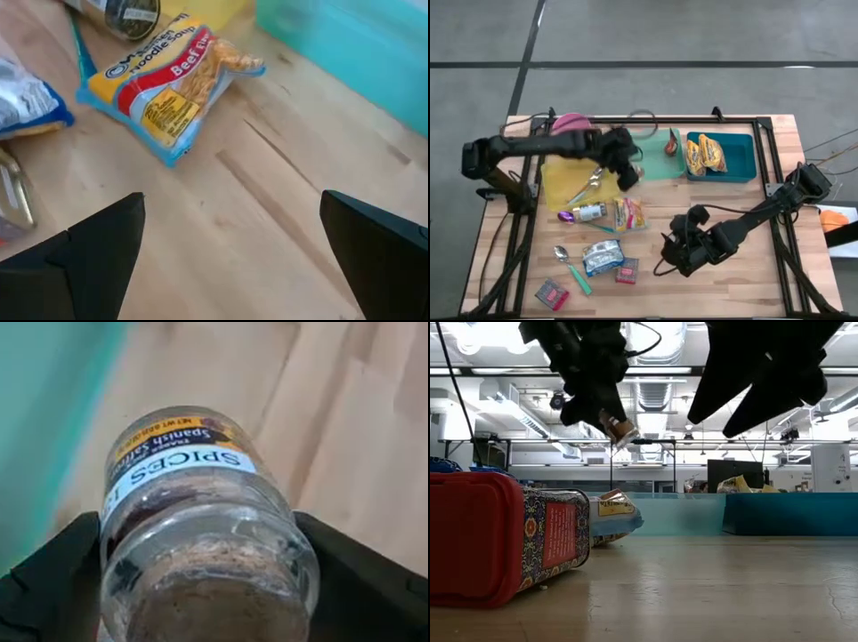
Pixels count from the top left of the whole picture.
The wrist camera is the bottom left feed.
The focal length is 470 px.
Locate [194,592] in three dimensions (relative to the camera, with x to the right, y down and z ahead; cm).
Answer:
(-0.3, 1.7, 7.3)

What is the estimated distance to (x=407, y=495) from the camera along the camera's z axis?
1.146 ft

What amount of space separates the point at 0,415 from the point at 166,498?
202mm

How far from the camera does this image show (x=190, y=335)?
29.9 centimetres

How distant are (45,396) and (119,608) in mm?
211

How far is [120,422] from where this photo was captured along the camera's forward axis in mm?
274

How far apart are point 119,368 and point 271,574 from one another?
0.23 metres

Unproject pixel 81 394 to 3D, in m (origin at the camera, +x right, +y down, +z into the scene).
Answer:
(-0.078, -0.051, 0.266)

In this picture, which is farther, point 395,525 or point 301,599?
point 395,525

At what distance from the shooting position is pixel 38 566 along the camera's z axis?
0.07m

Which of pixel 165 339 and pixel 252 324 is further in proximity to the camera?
pixel 252 324

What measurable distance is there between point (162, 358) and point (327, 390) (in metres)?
0.12

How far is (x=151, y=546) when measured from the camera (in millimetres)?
75

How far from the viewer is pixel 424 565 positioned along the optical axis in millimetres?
346

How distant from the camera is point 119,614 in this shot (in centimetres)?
7.7

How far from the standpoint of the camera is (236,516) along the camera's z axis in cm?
7.7

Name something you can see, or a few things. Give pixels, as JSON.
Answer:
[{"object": "small glass spice jar", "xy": [197, 553]}]

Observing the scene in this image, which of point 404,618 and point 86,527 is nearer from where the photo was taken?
point 404,618
